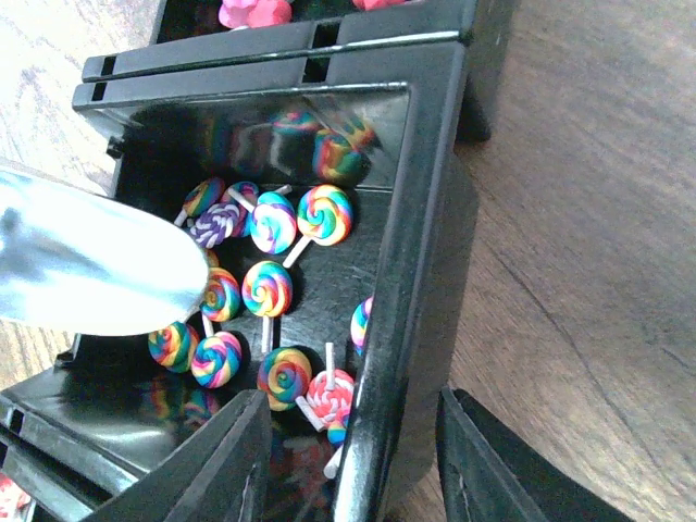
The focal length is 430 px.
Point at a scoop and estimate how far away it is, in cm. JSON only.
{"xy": [92, 265], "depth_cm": 15.6}
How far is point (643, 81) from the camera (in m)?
0.138
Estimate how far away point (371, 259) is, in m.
0.170
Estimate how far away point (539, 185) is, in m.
0.148
